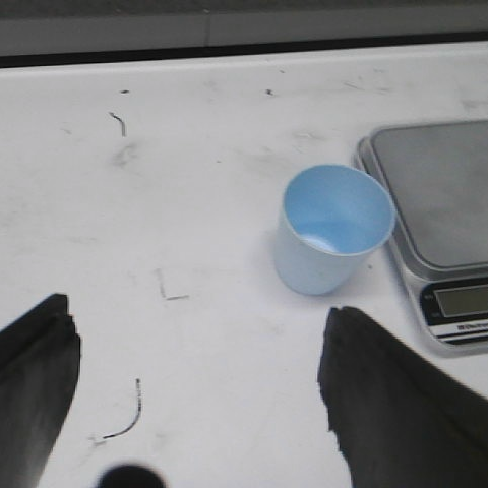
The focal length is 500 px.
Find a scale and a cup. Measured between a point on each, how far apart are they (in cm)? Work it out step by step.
Scale: at (460, 178), depth ≈ 41.1 cm
Cup: at (338, 214), depth ≈ 39.1 cm
Difference in the image plane ≈ 10.8 cm
Depth difference = 41.1 - 39.1 = 2.0 cm
Distance = sqrt(difference in the image plane^2 + depth difference^2) = sqrt(10.8^2 + 2.0^2) = 11.0 cm
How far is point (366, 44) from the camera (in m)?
0.568
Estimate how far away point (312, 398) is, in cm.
34.6
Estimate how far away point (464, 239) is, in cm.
38.1
